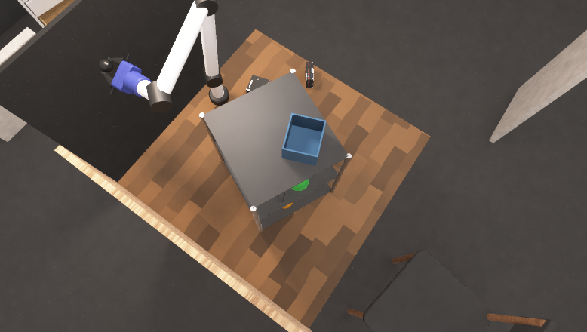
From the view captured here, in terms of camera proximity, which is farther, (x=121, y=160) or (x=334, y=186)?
(x=121, y=160)

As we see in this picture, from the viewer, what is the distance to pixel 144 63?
164.8cm

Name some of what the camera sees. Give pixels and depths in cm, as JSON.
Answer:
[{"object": "box", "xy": [309, 75], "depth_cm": 146.7}, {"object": "bin", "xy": [303, 139], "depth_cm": 103.6}]

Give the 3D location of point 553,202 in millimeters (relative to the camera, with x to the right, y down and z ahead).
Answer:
(1591, 224, 2306)

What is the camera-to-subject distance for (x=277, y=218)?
4.419ft

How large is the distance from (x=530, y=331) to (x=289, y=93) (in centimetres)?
119.4

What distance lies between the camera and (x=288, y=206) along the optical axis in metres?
1.32

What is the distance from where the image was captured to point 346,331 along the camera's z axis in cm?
204.6

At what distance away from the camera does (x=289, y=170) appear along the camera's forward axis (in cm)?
100.9

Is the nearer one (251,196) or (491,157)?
(251,196)

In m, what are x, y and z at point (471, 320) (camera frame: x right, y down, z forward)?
(0.780, 0.674, 1.649)

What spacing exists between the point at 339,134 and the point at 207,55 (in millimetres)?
579

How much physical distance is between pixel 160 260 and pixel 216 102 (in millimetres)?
1136

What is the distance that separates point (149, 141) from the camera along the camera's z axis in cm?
205.9

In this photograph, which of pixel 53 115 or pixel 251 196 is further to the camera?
pixel 53 115

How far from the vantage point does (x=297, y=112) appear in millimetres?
1065

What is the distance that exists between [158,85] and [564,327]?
241.5 cm

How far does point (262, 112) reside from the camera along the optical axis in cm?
106.2
